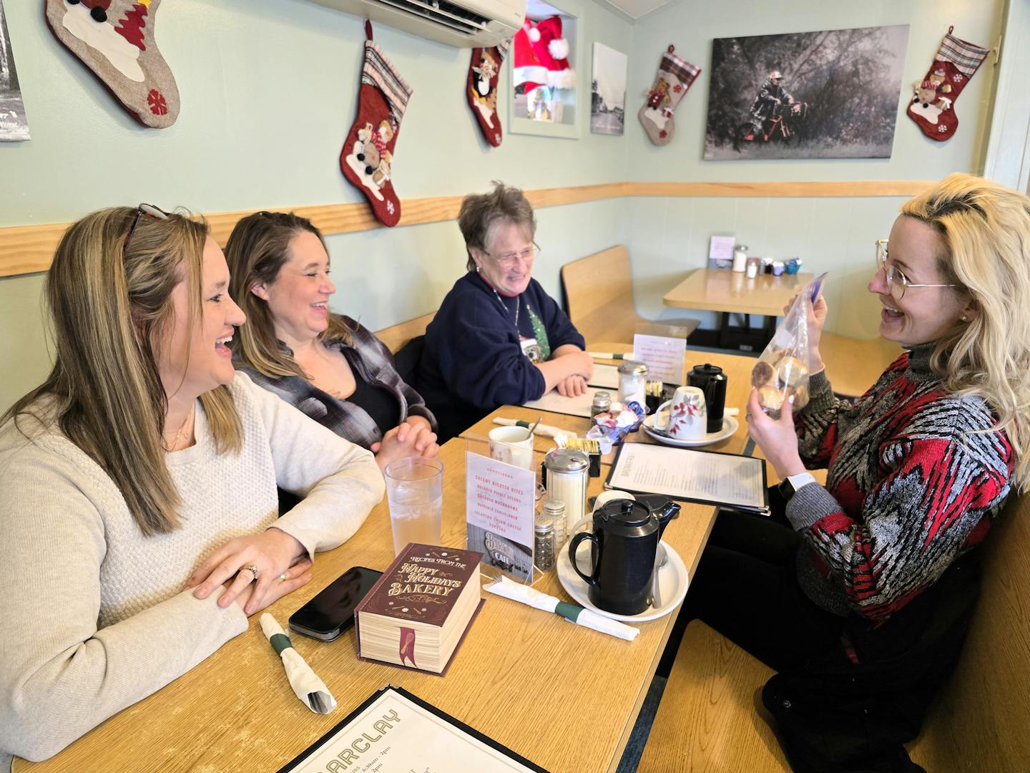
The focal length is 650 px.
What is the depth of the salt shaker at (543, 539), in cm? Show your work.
Endpoints: (544, 513), (544, 572)
Actual span: about 9.4 cm
Span in pixels = 572 - 513 = 59 px
Depth = focal length * actual span / span in pixels = 650 * 9.4 / 59 = 103.6 cm
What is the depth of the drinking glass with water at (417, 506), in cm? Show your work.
Endpoints: (411, 457), (423, 544)
Actual span: about 14.7 cm
Span in pixels = sqrt((423 - 411)^2 + (544 - 457)^2) = 88 px
Depth = focal length * actual span / span in pixels = 650 * 14.7 / 88 = 108.6 cm
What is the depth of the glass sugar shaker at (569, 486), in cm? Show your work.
Endpoints: (568, 449), (568, 532)
Actual span: about 14.3 cm
Span in pixels = 532 - 449 = 83 px
Depth = focal length * actual span / span in pixels = 650 * 14.3 / 83 = 112.0 cm
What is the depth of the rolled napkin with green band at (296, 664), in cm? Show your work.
Endpoints: (259, 620), (327, 713)
Actual span: about 14.4 cm
Span in pixels = sqrt((327 - 259)^2 + (713 - 620)^2) = 115 px
Depth = focal length * actual span / span in pixels = 650 * 14.4 / 115 = 81.4 cm
